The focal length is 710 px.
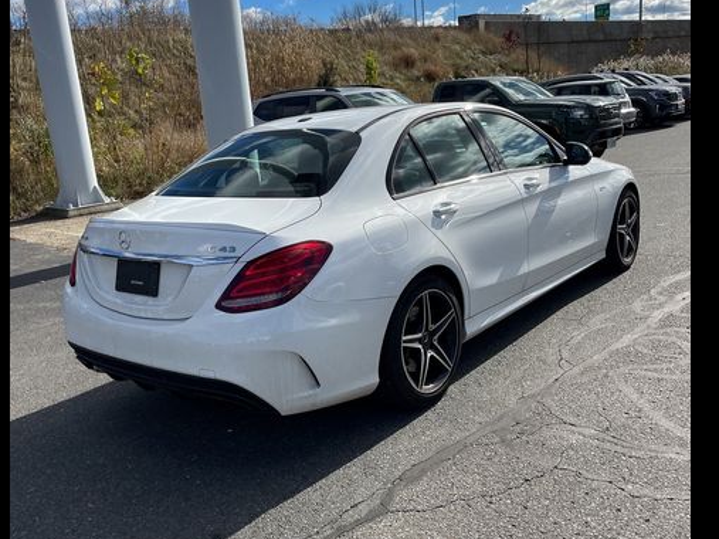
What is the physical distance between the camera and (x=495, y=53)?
39.2 m

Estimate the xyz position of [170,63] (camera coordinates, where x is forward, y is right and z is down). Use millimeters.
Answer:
(25276, -6785, -7423)

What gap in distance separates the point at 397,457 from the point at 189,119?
20010 millimetres

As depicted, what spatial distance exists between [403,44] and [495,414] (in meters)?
33.2

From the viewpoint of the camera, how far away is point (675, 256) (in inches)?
255

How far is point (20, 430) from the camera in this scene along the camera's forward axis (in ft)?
12.8

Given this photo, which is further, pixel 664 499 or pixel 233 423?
pixel 233 423

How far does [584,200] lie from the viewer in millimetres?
5276

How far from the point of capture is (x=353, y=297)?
3.28 m

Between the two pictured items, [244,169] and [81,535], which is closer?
[81,535]

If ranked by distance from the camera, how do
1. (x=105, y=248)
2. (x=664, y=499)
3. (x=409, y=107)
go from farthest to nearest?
(x=409, y=107) → (x=105, y=248) → (x=664, y=499)

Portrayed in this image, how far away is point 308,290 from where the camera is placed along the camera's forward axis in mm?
3129

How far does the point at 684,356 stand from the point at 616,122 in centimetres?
1169

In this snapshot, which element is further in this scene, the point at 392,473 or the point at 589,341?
the point at 589,341

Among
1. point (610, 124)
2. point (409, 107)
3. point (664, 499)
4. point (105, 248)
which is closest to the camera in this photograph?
point (664, 499)

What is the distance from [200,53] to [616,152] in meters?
10.5

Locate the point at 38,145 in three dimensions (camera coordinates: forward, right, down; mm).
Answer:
(13395, -6119, -2369)

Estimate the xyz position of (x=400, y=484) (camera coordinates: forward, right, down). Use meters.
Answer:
(3.14, 0.18, 0.95)

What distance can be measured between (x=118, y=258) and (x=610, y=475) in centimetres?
248

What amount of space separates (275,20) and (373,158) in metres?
27.6

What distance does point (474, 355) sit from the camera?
4.55 m

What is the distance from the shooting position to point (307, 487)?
316cm

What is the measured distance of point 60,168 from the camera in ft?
36.3
